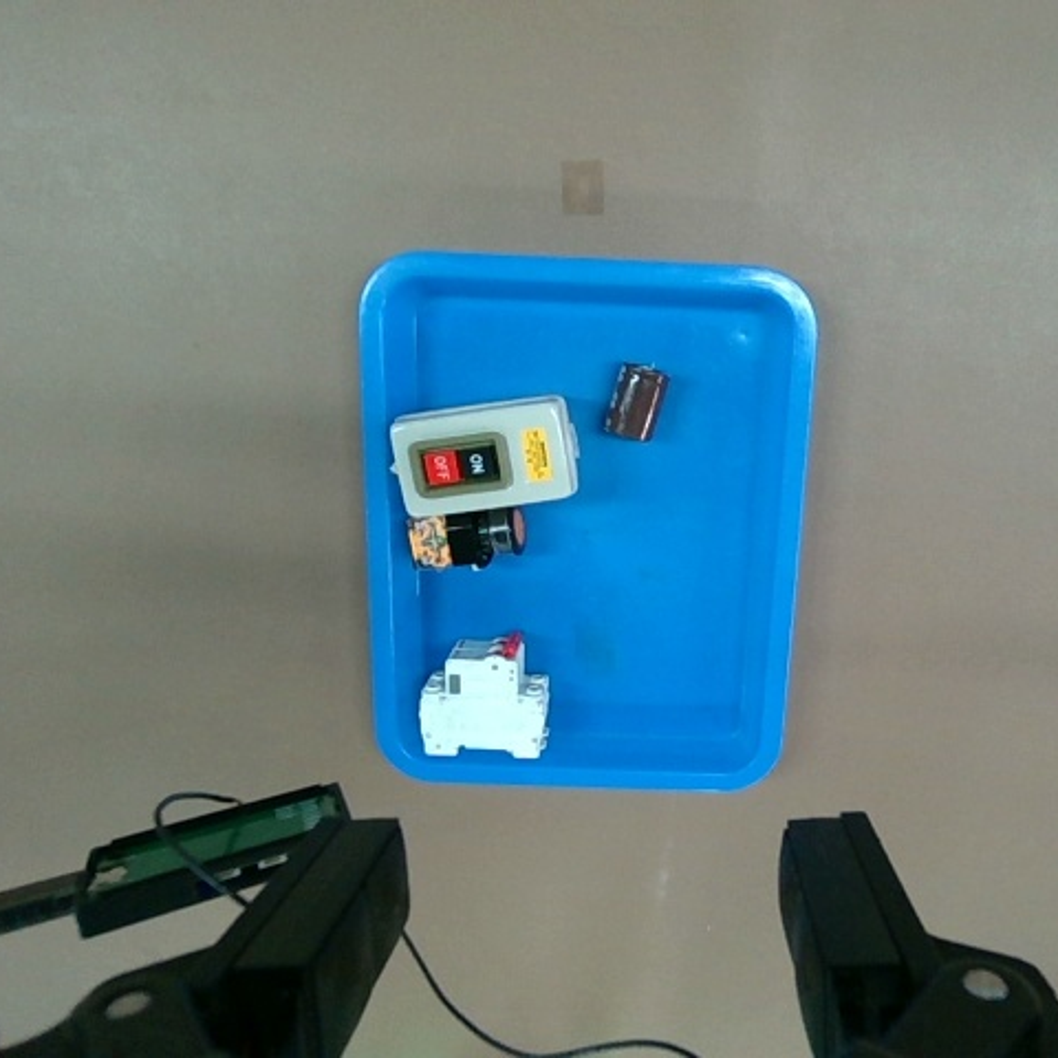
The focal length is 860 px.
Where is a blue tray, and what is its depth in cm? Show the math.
Location: (649, 594)
Endpoints: (571, 786), (591, 262)
Span in pixels = sqrt((591 - 571)**2 + (786 - 262)**2) = 524 px
Physical span ~ 33.1 cm
Distance from the camera = focal length * physical span / span in pixels = 860 * 33.1 / 524 = 54.3 cm
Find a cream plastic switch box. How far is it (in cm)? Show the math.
Location: (481, 457)
Endpoints: (393, 469), (576, 443)
Span in pixels = sqrt((576 - 393)**2 + (469 - 443)**2) = 185 px
Physical span ~ 10.5 cm
Distance from the camera = focal length * physical span / span in pixels = 860 * 10.5 / 185 = 48.8 cm
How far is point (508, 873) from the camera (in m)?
0.613
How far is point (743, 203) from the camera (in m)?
0.500
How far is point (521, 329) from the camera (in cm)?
51.7
